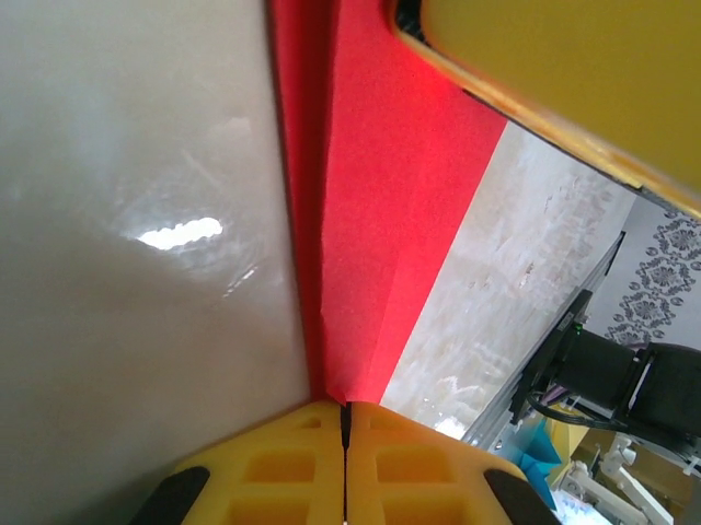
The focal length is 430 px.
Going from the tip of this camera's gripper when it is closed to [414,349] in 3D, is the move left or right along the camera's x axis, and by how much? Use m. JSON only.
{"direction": "right", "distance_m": 0.021}

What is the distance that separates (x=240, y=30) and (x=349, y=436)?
0.207 ft

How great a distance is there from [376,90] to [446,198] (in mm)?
45

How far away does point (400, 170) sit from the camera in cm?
7.6

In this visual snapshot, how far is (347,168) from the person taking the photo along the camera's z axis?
66mm

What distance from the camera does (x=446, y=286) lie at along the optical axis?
12.9 centimetres

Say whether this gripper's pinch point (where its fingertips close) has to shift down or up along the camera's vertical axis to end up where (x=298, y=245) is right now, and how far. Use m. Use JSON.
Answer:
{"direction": "up", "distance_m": 0.037}

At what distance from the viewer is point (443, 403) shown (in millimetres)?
183

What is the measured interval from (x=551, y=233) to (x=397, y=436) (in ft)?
0.603

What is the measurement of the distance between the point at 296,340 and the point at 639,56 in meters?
0.063

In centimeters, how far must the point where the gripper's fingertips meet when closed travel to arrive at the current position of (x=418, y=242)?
4.4

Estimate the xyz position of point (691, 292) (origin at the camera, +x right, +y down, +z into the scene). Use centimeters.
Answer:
(49.3, 3.7, 60.3)

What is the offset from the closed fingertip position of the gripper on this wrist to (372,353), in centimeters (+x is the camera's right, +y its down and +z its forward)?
(0.6, -1.4, 0.5)

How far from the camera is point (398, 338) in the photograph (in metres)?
0.114

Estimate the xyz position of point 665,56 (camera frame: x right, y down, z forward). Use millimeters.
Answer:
(27, -18, 36)

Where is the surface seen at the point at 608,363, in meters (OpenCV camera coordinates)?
(0.243, 0.089, 0.391)

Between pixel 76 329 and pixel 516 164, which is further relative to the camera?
pixel 516 164

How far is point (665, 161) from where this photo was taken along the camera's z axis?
0.126 feet

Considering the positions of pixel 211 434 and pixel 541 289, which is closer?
pixel 211 434

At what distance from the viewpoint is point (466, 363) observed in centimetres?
18.7

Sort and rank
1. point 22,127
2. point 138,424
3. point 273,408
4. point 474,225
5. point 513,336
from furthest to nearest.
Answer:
1. point 513,336
2. point 474,225
3. point 273,408
4. point 138,424
5. point 22,127

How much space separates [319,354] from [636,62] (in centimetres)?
6.6

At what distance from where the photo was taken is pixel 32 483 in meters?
0.049

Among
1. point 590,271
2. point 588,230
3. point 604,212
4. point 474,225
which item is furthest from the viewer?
point 590,271

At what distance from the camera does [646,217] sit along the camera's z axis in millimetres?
613
